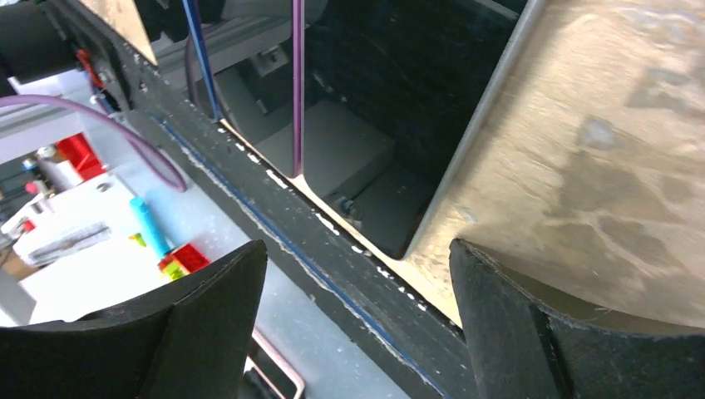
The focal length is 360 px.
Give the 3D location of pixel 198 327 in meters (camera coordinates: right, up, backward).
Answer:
(-0.039, -0.030, -0.087)

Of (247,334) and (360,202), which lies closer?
(247,334)

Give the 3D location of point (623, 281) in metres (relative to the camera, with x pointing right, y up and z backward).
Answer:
(0.078, -0.023, -0.106)

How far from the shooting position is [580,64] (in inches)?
3.28

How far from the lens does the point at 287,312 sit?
0.379 metres

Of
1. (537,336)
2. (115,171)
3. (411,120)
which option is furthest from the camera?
(115,171)

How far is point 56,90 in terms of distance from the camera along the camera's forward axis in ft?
1.780

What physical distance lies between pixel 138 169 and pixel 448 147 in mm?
537

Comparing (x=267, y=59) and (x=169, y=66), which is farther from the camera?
(x=169, y=66)

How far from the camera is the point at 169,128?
12.47 inches

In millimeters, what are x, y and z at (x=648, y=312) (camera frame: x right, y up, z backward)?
(86, -32, -106)

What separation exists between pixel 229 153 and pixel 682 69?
0.243 m

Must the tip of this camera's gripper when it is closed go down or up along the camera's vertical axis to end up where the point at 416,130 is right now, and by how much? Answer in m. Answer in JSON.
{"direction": "up", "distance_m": 0.051}

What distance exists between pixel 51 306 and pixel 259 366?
0.923m

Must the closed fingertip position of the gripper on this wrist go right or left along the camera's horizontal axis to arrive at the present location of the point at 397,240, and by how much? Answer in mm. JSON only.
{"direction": "right", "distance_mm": 20}

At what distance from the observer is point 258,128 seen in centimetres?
19.5

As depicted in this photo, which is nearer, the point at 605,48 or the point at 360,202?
the point at 605,48

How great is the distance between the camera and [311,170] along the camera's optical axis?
0.184 metres

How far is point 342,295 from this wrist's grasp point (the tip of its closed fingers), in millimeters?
112

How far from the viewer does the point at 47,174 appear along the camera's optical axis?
130.6 centimetres

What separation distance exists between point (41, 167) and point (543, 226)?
1638 mm

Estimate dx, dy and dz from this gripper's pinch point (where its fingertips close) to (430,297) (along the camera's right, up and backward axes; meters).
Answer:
(0.038, -0.021, -0.036)

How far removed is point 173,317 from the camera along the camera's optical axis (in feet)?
0.250

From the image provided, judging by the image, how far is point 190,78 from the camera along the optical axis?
222 millimetres

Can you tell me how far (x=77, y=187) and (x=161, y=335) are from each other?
2.877 ft

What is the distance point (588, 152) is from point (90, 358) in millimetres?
113

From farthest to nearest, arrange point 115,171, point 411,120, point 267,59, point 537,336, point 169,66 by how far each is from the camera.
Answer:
1. point 115,171
2. point 169,66
3. point 267,59
4. point 411,120
5. point 537,336
